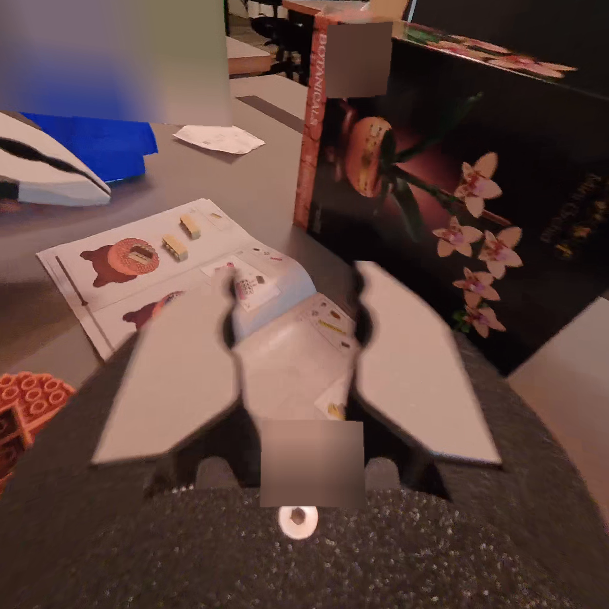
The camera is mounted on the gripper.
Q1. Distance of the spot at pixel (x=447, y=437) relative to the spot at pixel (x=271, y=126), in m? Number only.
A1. 0.608

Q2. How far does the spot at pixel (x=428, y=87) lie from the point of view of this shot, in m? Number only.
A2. 0.205

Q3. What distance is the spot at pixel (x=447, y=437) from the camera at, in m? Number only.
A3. 0.066

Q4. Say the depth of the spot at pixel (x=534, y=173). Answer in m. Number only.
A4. 0.185

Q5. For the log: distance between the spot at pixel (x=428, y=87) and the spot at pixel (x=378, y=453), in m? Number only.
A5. 0.227

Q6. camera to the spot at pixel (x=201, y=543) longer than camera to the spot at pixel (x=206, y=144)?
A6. no

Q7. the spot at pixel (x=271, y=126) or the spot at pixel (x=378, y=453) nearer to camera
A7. spot at pixel (x=378, y=453)

